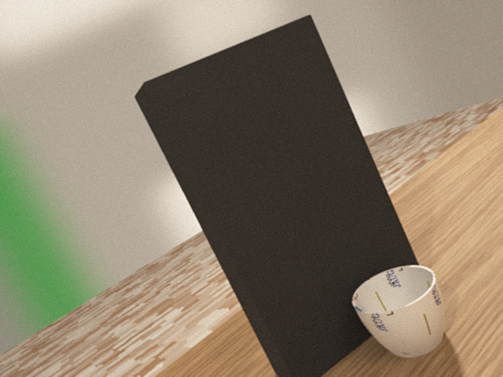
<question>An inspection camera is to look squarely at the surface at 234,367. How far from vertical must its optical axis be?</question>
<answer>0°</answer>
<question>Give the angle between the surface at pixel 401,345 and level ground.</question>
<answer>71°</answer>
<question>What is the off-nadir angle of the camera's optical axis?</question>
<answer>81°</answer>
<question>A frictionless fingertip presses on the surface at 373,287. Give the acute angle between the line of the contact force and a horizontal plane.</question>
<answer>3°</answer>
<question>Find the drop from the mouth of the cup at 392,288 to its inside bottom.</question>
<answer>1.3 inches</answer>
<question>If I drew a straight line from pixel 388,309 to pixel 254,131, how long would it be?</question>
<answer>5.8 inches</answer>
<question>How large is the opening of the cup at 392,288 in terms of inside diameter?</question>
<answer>1.9 inches</answer>
